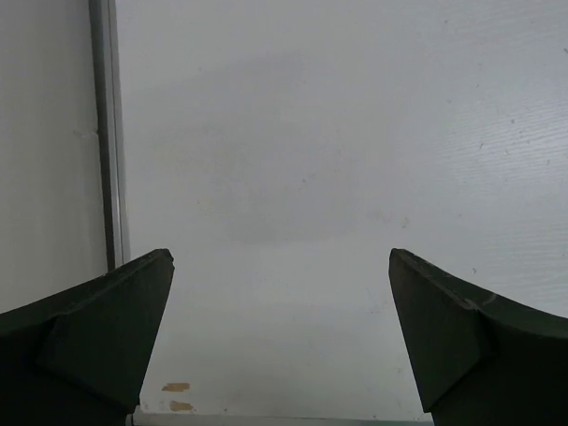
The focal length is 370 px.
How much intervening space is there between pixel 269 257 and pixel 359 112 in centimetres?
15.3

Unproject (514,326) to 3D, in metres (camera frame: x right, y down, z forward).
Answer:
(0.044, 0.022, 0.068)

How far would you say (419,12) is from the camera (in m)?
0.312

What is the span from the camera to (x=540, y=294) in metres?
0.267

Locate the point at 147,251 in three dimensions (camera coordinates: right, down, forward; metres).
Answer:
(-0.143, 0.040, 0.385)

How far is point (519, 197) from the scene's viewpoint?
0.276m

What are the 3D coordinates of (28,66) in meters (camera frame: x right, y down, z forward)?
(-0.279, -0.161, 0.404)

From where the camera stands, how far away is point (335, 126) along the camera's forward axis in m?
0.329

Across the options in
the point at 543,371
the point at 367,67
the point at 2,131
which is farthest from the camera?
the point at 2,131

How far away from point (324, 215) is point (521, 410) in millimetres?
262

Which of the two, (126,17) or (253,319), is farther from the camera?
(126,17)

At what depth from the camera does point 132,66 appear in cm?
41.0

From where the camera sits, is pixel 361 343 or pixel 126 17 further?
pixel 126 17

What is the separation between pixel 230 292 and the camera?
0.350m

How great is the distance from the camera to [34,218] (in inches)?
14.99

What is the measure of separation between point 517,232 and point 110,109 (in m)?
0.469

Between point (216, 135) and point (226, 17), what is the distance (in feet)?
0.403

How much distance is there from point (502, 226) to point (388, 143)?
111 mm

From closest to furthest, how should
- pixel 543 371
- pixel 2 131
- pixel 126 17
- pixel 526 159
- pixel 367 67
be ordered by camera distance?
1. pixel 543 371
2. pixel 526 159
3. pixel 367 67
4. pixel 2 131
5. pixel 126 17

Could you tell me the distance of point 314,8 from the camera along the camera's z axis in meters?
0.344

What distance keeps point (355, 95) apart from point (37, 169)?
0.339m

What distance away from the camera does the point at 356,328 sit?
0.309 m

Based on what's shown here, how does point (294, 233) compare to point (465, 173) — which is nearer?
point (465, 173)
